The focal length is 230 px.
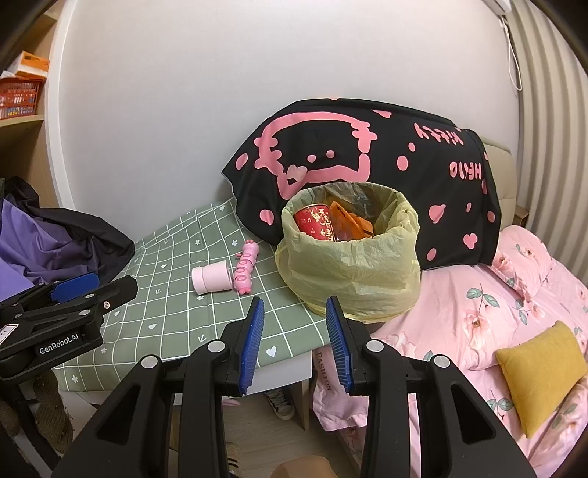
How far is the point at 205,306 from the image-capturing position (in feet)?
1.196

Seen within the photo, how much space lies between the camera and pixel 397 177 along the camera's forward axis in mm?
539

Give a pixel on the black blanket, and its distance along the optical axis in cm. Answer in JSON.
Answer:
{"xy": [371, 162], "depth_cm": 50.7}

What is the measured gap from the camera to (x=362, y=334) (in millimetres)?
87

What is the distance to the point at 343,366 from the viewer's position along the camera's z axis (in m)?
0.075

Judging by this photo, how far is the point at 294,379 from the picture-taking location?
15.62 inches

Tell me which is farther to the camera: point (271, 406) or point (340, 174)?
point (271, 406)

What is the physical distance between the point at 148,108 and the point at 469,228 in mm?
1158

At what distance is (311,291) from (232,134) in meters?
0.443

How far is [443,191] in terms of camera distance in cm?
60.8

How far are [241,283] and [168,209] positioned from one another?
1.139ft

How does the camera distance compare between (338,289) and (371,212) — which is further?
(371,212)

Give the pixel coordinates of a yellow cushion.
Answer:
(540, 371)

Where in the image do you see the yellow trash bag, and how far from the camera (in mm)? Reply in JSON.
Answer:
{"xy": [353, 268], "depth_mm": 271}

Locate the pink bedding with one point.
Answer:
(489, 298)

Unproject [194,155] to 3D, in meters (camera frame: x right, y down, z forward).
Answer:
(-0.255, -0.237, 0.513)

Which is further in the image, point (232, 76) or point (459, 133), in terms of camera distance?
point (459, 133)

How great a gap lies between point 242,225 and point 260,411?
867 millimetres

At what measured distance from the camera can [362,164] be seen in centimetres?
50.3

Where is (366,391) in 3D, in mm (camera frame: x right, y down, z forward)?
(25, 50, 64)

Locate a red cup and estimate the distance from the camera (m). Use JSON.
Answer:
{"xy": [316, 223], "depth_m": 0.378}

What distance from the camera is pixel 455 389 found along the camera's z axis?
5.0 centimetres
